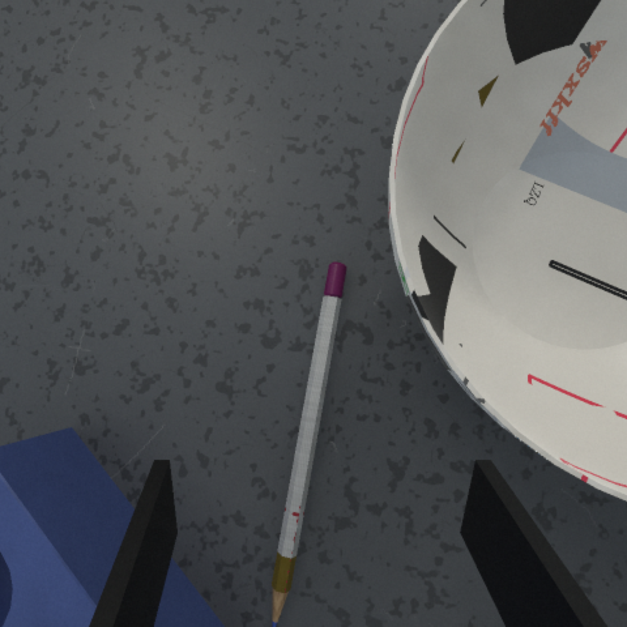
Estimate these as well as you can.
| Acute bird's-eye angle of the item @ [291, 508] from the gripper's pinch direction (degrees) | 79 |
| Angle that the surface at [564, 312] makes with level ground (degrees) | 0 |
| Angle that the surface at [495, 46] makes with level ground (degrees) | 59 |
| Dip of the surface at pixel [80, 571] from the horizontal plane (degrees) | 89 |
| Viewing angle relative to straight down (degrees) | 7 |
